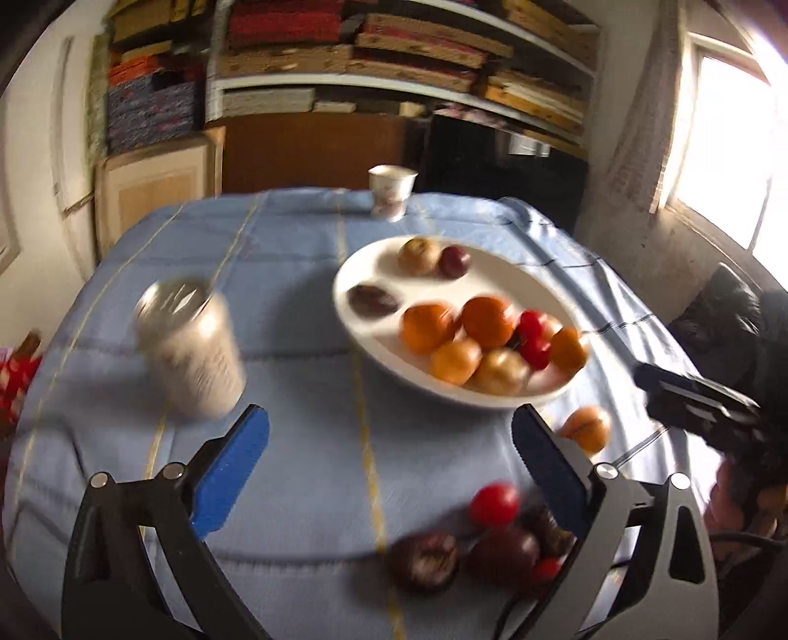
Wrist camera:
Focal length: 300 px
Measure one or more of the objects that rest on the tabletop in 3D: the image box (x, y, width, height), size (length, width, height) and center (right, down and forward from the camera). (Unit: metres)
- silver beverage can: [135, 278, 111, 139]; [0.061, 0.054, 0.088]; [-0.132, 0.025, 0.171] m

